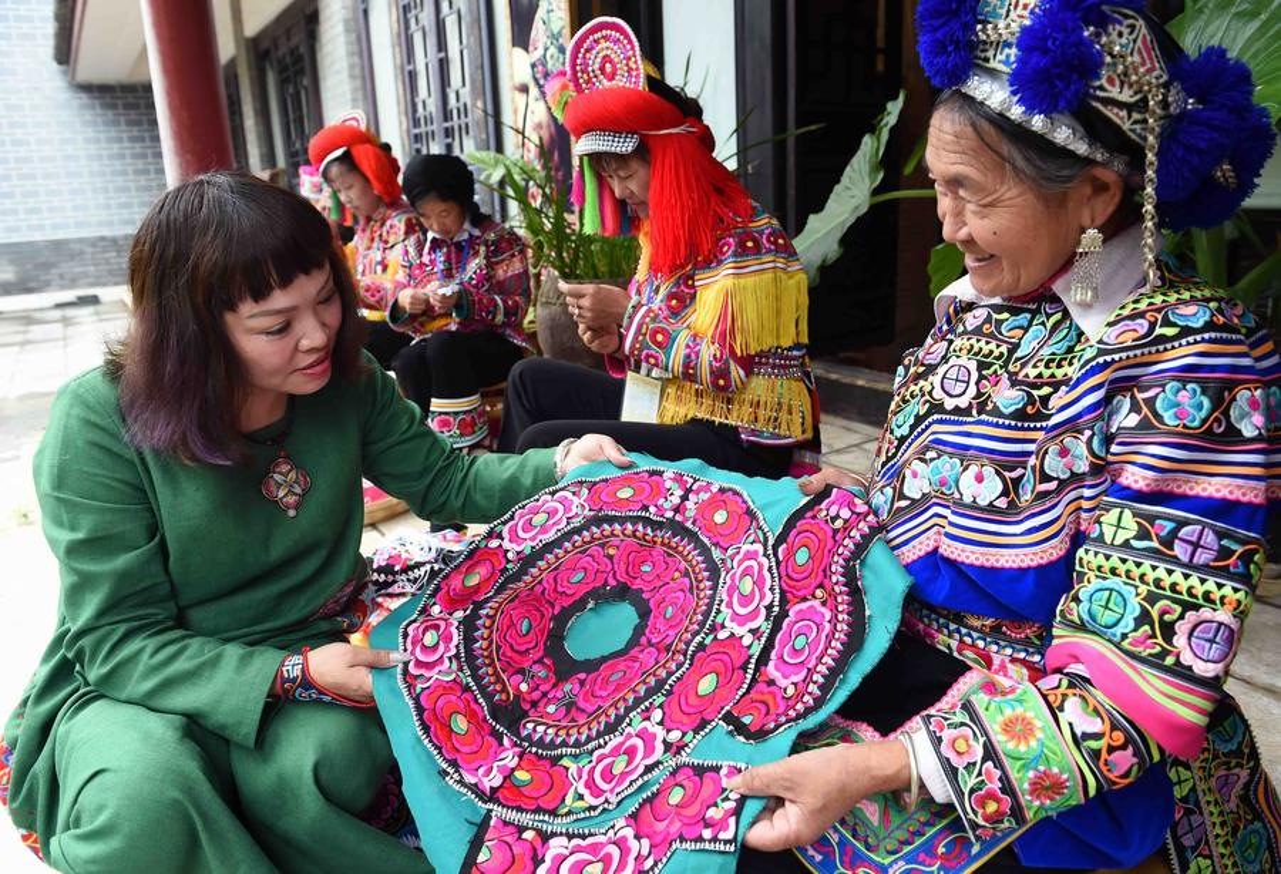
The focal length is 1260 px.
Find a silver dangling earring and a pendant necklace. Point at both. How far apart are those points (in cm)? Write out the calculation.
Silver dangling earring: at (1088, 266), depth ≈ 110.3 cm
Pendant necklace: at (283, 471), depth ≈ 137.6 cm
Difference in the image plane ≈ 80.2 cm
Depth difference = 137.6 - 110.3 = 27.3 cm
Straight-line distance = sqrt(difference in the image plane^2 + depth difference^2) = sqrt(80.2^2 + 27.3^2) = 84.7 cm
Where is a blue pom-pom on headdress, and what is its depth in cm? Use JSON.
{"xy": [1203, 120], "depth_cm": 103.7}
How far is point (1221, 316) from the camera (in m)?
1.032
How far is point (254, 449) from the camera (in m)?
1.353
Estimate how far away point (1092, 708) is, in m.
1.001
